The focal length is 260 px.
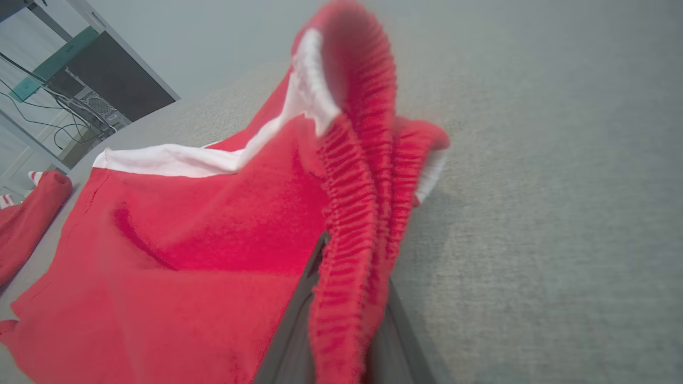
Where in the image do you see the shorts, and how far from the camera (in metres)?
(187, 240), 0.126 metres

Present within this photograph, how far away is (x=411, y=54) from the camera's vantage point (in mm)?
185

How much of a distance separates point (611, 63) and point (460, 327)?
0.14m

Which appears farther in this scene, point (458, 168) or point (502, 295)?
point (458, 168)

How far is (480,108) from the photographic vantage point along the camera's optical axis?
0.427 ft

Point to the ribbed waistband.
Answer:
[357, 213]

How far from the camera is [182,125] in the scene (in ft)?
0.95

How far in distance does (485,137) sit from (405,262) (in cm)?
6.8

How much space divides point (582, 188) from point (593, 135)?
0.03m

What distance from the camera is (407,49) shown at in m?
0.19

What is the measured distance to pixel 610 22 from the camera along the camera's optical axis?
0.438ft

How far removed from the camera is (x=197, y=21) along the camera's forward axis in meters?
0.52

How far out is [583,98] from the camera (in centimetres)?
11.2

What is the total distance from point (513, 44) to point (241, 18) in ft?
1.76

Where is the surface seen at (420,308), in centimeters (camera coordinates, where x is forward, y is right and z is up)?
(9.1, 2.8, -4.1)

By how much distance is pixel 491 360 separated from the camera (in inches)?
3.02

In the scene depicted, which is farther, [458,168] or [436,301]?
[458,168]

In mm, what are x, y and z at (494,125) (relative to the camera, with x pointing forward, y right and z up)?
(121, 72, 31)

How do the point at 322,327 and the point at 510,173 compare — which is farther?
the point at 510,173
